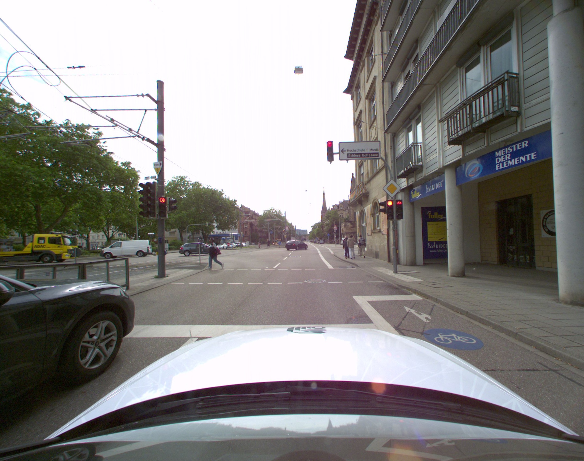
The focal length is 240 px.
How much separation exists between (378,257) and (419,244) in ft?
12.3

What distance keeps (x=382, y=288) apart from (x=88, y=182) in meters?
36.5

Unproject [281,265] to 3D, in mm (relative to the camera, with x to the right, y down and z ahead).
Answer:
(-587, 2089, 14297)

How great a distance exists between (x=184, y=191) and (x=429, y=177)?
78.5m

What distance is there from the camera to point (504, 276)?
759 centimetres

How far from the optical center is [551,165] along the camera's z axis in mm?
4667

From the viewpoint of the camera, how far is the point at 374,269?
36.1 ft

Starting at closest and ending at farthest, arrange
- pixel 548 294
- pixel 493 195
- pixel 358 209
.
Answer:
1. pixel 548 294
2. pixel 493 195
3. pixel 358 209

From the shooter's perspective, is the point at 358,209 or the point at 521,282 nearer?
the point at 521,282

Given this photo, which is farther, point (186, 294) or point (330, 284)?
point (330, 284)

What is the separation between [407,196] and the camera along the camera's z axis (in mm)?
11885

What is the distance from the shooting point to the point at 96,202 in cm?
3041

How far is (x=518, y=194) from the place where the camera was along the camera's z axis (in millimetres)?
9478

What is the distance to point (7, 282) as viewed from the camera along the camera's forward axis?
6.62 ft

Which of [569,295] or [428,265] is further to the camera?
[428,265]

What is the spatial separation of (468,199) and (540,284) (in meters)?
6.78

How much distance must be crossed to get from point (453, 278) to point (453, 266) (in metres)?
0.72

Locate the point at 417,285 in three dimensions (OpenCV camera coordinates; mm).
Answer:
(3698, 1606, 6769)

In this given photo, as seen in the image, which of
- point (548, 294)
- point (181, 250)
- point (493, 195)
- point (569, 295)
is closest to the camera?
point (569, 295)

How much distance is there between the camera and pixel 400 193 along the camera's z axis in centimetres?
1212

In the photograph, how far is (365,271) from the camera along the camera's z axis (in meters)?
10.8

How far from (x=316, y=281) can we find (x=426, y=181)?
22.8ft

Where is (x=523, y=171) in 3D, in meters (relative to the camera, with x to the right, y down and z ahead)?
(9.42, -2.35, 9.24)
